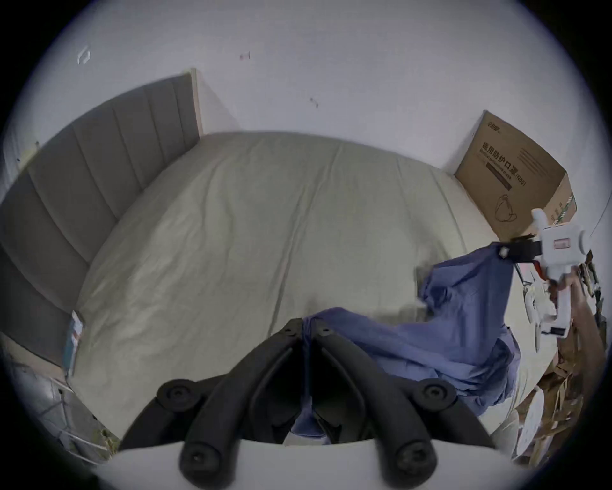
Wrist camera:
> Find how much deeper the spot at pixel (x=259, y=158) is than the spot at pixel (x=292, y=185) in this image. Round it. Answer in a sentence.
With the spot at pixel (x=292, y=185) set to zero depth, the spot at pixel (x=259, y=158) sits at 0.09 m.
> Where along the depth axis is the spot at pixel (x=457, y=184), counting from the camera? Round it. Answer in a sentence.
Judging by eye, the spot at pixel (x=457, y=184) is 0.74 m from the camera.
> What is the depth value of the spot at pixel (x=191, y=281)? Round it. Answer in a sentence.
Along the camera's viewing axis, the spot at pixel (x=191, y=281) is 0.29 m out.
